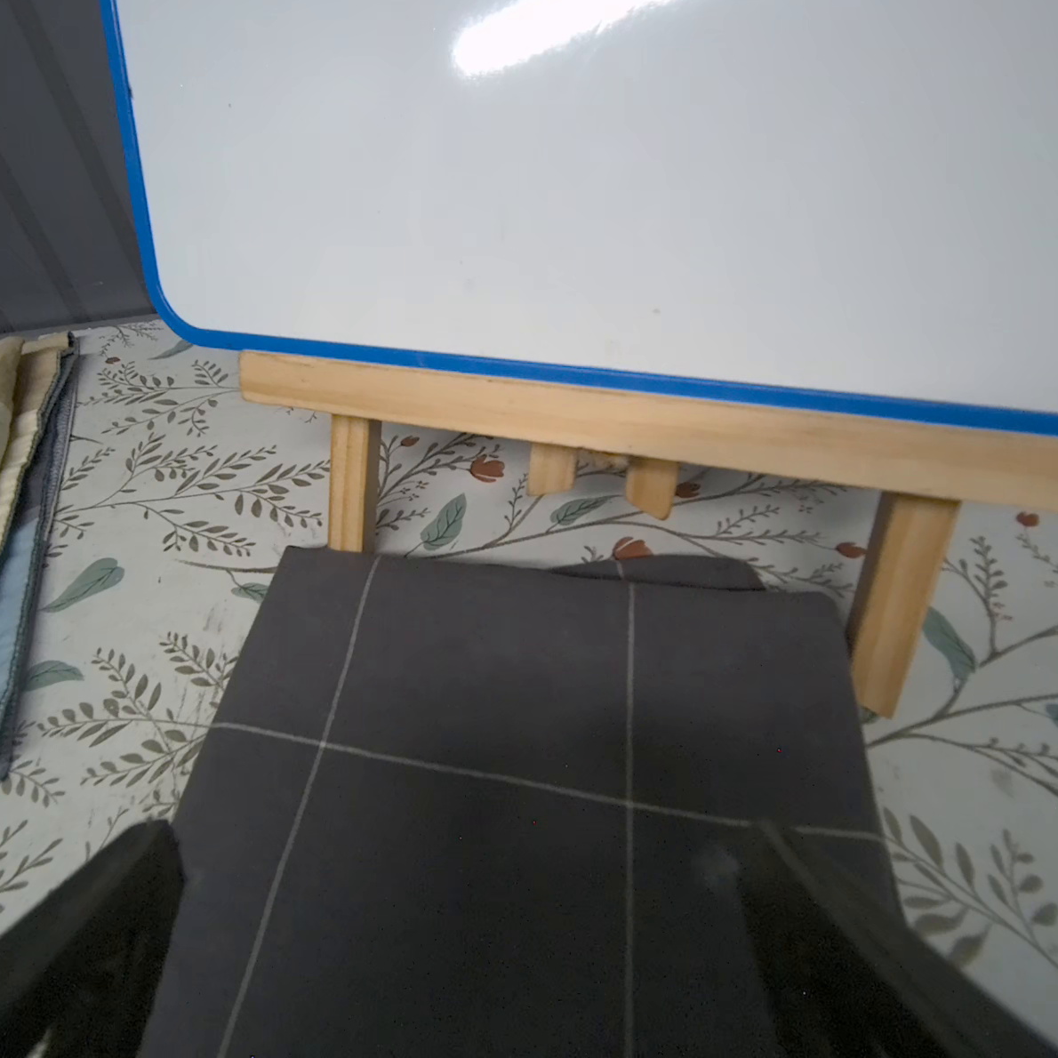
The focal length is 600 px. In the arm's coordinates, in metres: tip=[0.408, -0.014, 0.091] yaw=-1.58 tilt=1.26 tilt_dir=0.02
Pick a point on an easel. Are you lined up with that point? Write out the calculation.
Easel: pixel (653, 423)
Spot straight below the gripper: (492, 969)
Error right in the image ≈ 0.045 m
Error up in the image ≈ 0.090 m
Image right, in the arm's axes = (cos(yaw), sin(yaw)) = (cos(-1.58), sin(-1.58)) = (-0.009, -1.000)
Image up, in the arm's axes = (-sin(yaw), cos(yaw)) = (1.000, -0.009)
Move = error right × image right + error up × image up = 0.045 × (-0.009, -1.000) + 0.090 × (1.000, -0.009) = (0.090, -0.046) m
New position = tip + move = (0.408, -0.014) + (0.090, -0.046) = (0.498, -0.060) m
Distance to move = √(0.090² + (-0.046)²) = 0.101 m
Lined up (within 0.02 m)? 0.101 ≥ 0.02, so no
